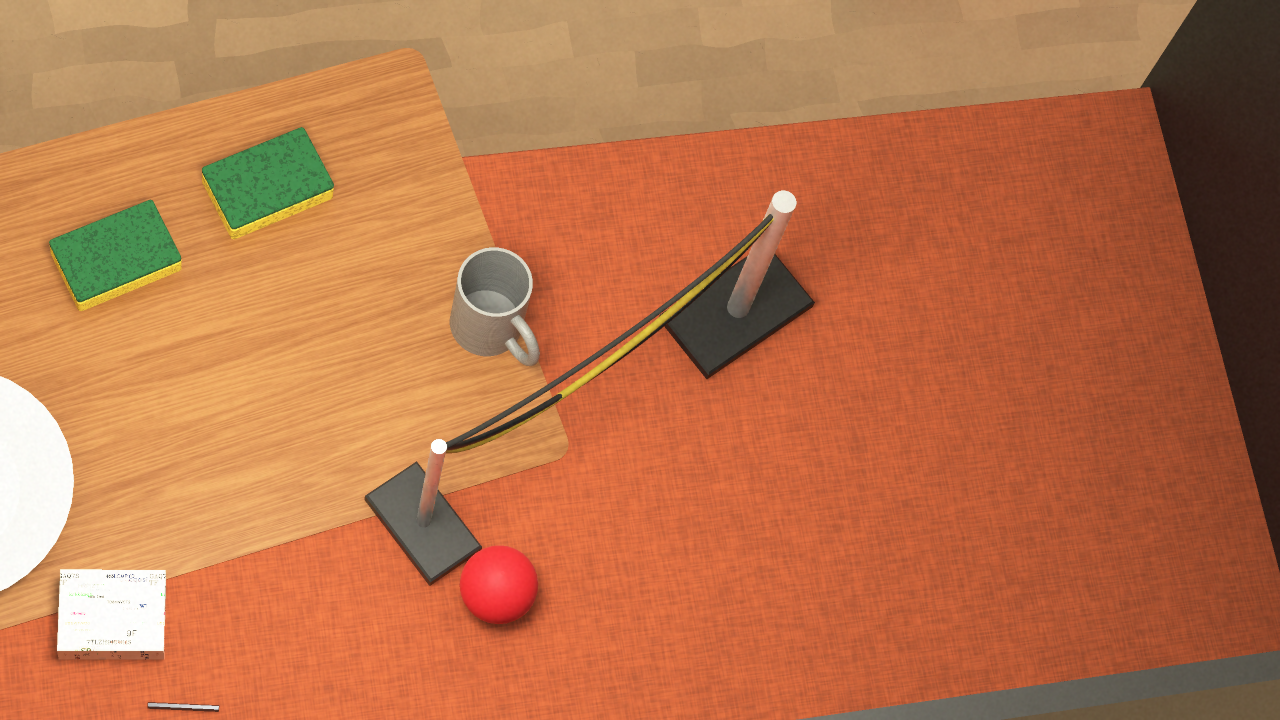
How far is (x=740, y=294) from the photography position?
249.5cm

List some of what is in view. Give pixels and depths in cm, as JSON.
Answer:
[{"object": "ball", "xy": [498, 584], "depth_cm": 236.4}]

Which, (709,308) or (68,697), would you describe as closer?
(68,697)

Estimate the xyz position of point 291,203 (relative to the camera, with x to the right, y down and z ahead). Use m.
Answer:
(-0.310, -0.139, 2.507)

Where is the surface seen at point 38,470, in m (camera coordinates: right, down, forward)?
(-0.512, 0.094, 2.401)

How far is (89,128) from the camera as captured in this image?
11.063ft

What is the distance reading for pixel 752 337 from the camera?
2.533 metres

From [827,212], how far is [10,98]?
1.214 meters

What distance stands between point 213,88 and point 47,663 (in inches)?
47.65

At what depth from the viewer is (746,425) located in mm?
2519

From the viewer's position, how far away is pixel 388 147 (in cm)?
257.1

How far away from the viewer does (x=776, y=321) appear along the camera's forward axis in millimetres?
2542

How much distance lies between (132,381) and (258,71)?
104.5 centimetres

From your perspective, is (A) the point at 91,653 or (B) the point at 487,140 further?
(B) the point at 487,140

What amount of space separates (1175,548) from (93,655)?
3.139ft

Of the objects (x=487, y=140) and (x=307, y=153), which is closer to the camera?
(x=307, y=153)

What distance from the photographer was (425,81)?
2601 mm

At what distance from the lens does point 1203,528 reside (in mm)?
2543
